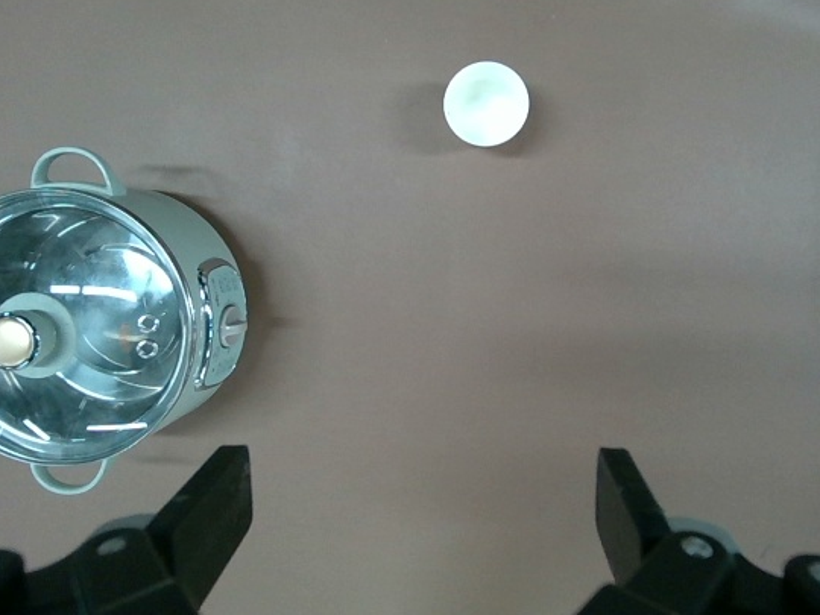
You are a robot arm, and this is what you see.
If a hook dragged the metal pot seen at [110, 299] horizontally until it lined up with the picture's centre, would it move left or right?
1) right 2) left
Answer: 1) right
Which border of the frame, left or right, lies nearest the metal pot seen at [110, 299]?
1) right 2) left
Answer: 2) left
